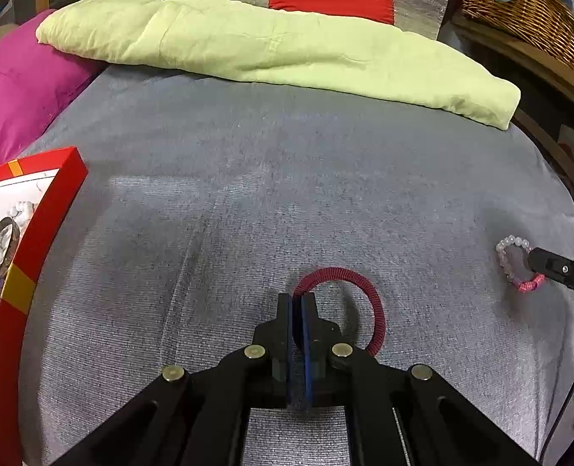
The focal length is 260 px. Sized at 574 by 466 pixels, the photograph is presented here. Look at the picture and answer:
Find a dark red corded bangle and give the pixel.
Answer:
(370, 294)

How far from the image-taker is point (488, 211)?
0.623ft

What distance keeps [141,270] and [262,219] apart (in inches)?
3.23

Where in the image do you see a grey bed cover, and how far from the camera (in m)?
(249, 180), 0.186 m

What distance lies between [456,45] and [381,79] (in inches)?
31.79

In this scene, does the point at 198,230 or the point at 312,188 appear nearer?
the point at 198,230

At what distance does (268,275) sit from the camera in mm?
140

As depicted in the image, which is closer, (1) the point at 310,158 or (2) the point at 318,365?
(2) the point at 318,365

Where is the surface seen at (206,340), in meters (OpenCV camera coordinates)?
(-0.040, 0.052, 0.115)

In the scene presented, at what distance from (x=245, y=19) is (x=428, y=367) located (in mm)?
391

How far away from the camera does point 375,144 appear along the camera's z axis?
0.23 metres

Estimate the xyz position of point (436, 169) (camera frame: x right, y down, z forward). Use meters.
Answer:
(0.146, -0.063, 0.217)

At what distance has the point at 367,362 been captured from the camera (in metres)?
0.07

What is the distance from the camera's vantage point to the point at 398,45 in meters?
0.32

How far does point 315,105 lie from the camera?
271mm

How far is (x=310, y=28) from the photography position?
27.6 cm

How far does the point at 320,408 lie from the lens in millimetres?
99

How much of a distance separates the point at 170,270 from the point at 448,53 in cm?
52.8

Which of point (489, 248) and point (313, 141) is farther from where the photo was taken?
point (313, 141)
